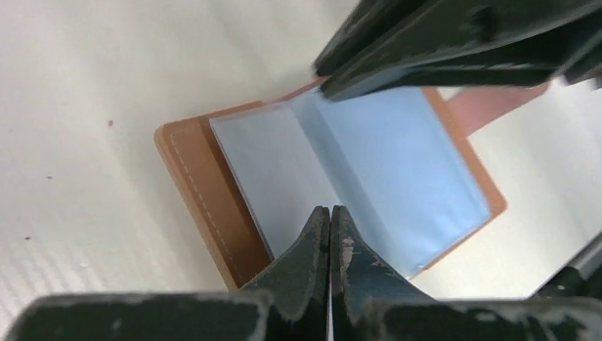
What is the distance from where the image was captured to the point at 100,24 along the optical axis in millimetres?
179

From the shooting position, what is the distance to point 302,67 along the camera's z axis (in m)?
0.200

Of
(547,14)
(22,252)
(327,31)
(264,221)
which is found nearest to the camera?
(547,14)

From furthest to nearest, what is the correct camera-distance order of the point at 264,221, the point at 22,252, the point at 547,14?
the point at 22,252, the point at 264,221, the point at 547,14

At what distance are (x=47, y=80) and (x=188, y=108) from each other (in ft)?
0.172

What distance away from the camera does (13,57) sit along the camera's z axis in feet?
0.552

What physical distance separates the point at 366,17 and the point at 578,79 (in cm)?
6.9

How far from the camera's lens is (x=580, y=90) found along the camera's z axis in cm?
24.9

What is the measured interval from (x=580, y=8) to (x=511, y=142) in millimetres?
169

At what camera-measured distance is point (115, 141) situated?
0.571 feet

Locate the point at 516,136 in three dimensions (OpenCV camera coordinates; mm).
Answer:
(123, -19, 230)

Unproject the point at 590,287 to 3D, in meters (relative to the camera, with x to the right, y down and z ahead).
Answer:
(0.163, 0.066, 0.224)

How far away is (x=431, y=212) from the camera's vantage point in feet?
0.645

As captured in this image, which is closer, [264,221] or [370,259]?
[370,259]

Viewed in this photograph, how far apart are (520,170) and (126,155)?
0.657 ft

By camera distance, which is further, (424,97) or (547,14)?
(424,97)

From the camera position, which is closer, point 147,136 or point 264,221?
point 264,221

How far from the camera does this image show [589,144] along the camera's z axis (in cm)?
24.6

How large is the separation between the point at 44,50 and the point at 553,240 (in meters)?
0.264

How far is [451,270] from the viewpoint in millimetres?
207

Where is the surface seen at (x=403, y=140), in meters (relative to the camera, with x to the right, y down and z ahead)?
(0.049, -0.015, 0.200)

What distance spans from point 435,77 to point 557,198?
5.67 inches

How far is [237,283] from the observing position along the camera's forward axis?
122 millimetres
